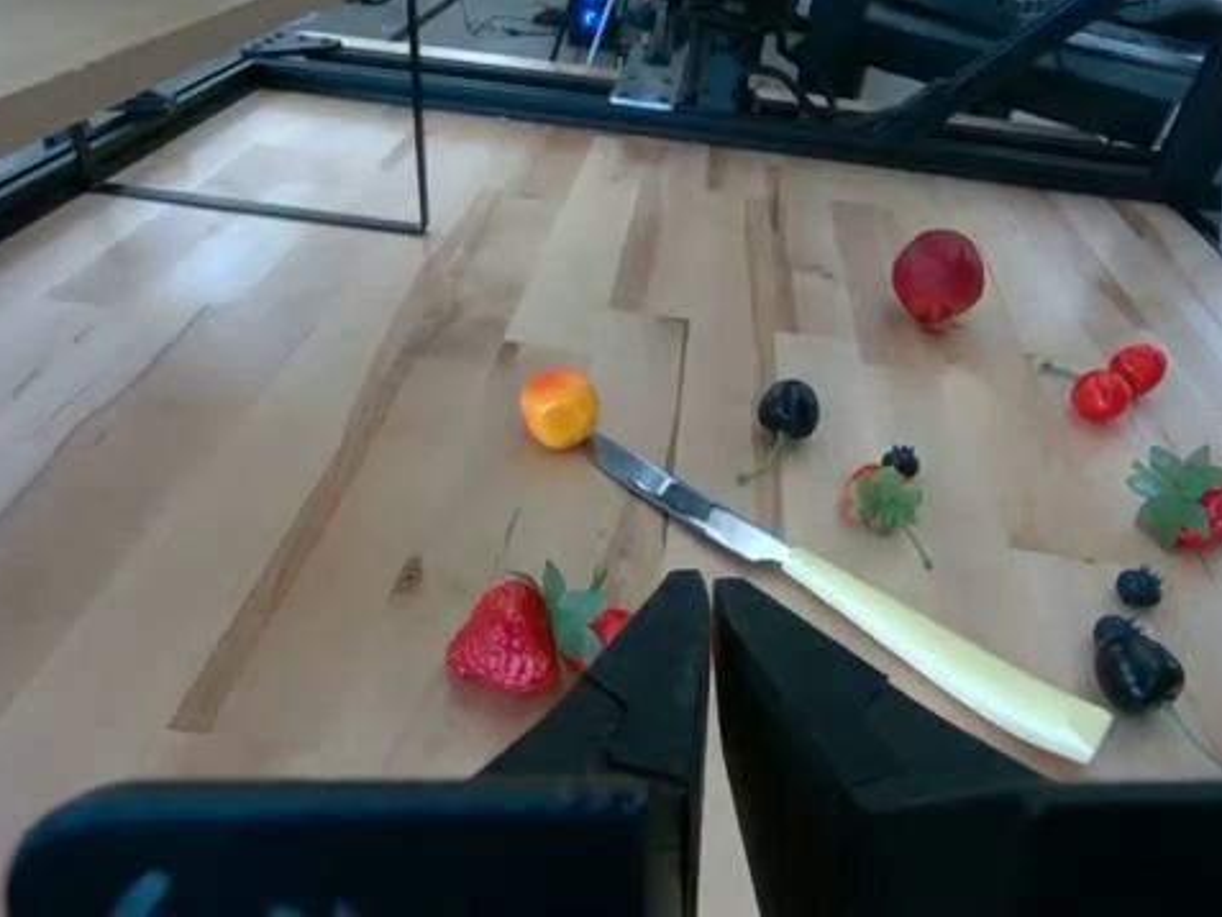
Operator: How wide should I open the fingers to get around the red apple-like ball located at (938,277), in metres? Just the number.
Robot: 0.047
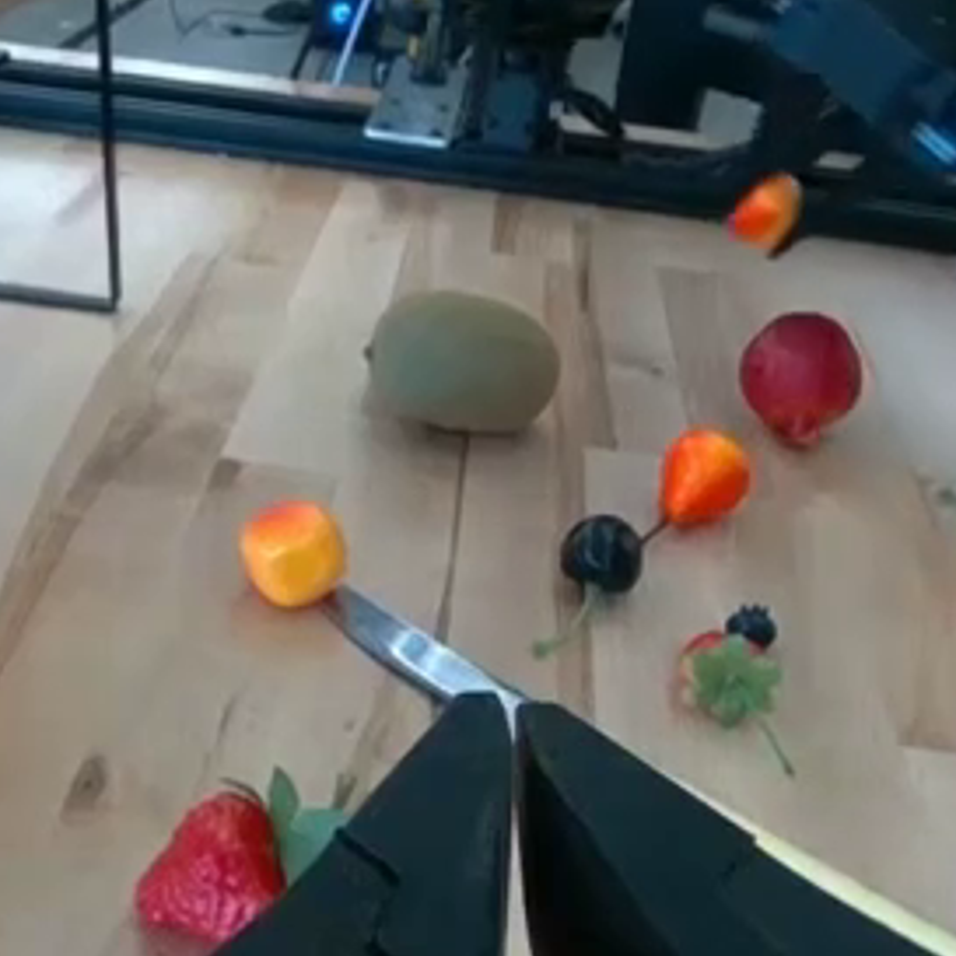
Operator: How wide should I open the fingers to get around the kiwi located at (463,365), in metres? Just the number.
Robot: 0.050
